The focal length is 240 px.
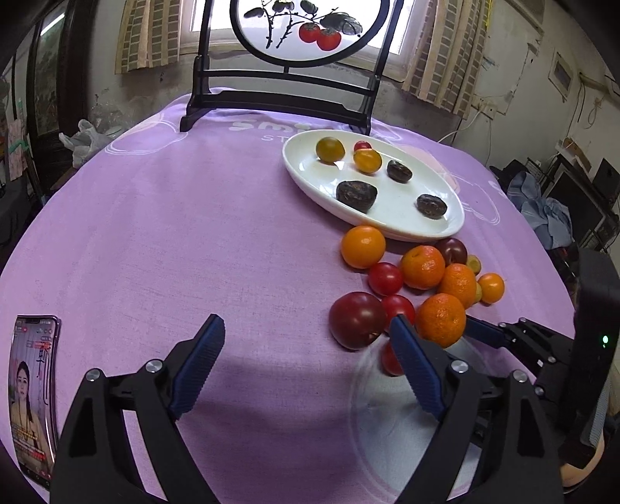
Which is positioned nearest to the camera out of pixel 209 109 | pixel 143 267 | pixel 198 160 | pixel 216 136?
pixel 143 267

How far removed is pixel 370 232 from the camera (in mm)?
195

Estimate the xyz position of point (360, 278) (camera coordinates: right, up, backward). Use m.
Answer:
(0.047, -0.020, -0.203)

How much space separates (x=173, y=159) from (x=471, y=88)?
1.12 meters

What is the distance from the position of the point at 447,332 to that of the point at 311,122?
44.7 centimetres

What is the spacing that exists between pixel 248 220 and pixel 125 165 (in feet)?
0.71

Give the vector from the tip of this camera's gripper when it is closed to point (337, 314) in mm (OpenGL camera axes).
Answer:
(20, -3, -18)

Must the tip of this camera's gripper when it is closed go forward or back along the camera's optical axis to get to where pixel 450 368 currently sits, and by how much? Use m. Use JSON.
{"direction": "back", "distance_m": 0.061}

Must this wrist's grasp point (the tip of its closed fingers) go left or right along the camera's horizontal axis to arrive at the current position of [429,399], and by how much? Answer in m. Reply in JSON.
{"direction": "right", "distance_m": 0.045}

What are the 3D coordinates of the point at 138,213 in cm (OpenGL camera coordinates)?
(-17.2, 4.3, -19.9)

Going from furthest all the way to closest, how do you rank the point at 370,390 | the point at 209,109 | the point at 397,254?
1. the point at 209,109
2. the point at 397,254
3. the point at 370,390

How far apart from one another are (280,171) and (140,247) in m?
0.19

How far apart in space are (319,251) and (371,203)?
8.3cm

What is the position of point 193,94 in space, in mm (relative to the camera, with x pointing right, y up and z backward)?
(-217, 311, -345)

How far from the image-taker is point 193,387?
74mm

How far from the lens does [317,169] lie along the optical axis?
0.31 m

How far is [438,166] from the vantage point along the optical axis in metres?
0.41

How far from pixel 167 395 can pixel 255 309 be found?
0.356ft

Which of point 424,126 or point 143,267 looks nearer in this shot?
point 143,267

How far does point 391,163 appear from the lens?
327 millimetres

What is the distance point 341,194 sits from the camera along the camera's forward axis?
24.0 centimetres

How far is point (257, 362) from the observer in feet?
0.47

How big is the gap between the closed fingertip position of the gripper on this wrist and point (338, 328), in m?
0.03

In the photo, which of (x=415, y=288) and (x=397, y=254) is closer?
(x=415, y=288)

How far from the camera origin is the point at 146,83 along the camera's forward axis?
74.6 centimetres

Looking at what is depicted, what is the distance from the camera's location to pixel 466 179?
1.382ft

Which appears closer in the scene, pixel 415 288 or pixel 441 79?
pixel 415 288
